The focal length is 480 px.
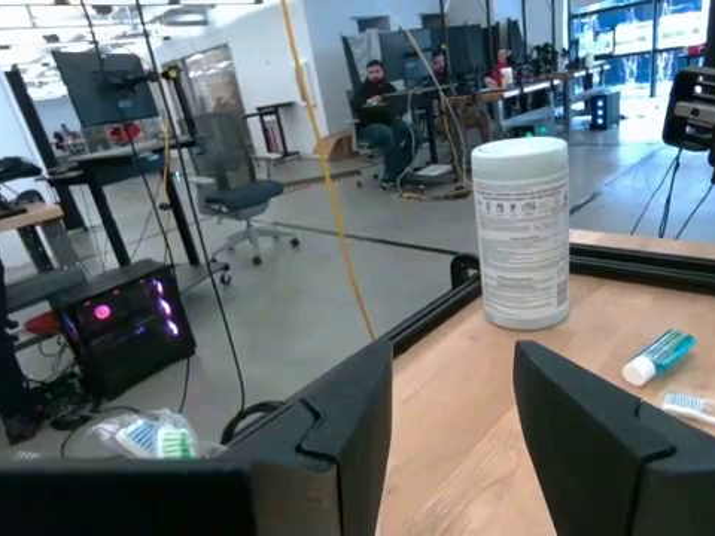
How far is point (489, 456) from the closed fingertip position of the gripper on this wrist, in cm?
32.7

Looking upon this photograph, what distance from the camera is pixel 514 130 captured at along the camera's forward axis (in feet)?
15.055

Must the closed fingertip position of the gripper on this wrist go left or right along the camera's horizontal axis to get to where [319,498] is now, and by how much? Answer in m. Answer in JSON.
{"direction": "left", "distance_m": 0.025}

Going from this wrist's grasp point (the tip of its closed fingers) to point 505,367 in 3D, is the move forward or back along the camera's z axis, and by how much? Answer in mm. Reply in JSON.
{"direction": "forward", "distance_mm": 393}

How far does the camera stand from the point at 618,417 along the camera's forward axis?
65mm

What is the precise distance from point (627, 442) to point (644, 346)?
507 mm

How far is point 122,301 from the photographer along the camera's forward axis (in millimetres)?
2256

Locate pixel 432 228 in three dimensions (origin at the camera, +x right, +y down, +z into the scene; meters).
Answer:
(0.575, -0.298, 3.627)

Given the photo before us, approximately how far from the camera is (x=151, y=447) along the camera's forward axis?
0.774 ft

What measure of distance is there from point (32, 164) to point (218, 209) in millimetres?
1203

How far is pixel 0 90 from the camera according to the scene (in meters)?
3.811

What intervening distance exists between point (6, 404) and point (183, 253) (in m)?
1.650

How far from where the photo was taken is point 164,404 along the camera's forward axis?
2.113 meters

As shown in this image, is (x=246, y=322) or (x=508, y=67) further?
(x=508, y=67)

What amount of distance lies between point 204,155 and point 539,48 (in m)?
3.640

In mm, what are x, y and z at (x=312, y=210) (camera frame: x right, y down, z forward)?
(-419, -545, 4676)

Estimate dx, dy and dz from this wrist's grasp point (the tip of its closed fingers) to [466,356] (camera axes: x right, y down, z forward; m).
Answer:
(0.102, 0.079, 0.425)

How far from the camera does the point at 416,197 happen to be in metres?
4.498

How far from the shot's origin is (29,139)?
393.1 centimetres

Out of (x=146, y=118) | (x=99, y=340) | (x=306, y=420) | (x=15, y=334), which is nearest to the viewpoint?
(x=306, y=420)

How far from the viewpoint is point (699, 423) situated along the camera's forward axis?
0.374 m

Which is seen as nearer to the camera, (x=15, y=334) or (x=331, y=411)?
(x=331, y=411)

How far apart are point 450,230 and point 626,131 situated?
9.548ft

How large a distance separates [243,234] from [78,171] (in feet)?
4.336

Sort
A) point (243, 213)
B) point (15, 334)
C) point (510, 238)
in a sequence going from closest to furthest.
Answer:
point (510, 238) → point (15, 334) → point (243, 213)

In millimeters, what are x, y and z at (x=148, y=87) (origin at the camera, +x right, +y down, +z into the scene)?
(-1207, -1052, 2936)

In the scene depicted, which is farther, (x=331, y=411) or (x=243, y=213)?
(x=243, y=213)
